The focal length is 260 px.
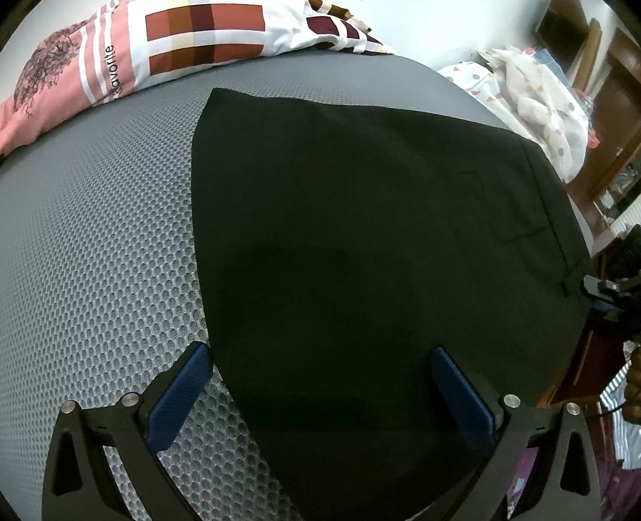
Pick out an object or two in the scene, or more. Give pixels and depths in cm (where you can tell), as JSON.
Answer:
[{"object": "black pants", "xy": [362, 245], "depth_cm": 14.3}, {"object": "grey mesh mattress", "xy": [93, 245]}, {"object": "checked quilt", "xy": [202, 39]}]

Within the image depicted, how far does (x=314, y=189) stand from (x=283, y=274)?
0.060 meters

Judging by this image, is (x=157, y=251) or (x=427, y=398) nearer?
(x=427, y=398)

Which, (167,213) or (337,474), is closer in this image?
(337,474)

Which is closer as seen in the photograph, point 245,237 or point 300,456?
point 300,456

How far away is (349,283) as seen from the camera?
0.434ft

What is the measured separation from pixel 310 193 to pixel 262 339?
0.297ft

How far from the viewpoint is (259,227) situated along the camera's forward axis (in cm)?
14.1

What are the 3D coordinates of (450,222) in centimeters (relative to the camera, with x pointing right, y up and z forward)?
(8.9, 2.7, 16.1)

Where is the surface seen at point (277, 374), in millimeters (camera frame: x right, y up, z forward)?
(-20, -52, 108)

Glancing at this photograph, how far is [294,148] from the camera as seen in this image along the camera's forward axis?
170 mm

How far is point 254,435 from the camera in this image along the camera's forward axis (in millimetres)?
94

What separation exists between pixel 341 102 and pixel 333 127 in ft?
0.344

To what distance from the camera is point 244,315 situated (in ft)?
0.387

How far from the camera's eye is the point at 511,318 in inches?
5.29

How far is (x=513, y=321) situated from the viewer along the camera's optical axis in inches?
5.26

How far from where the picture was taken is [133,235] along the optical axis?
0.437ft

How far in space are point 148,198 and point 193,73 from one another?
0.255 m
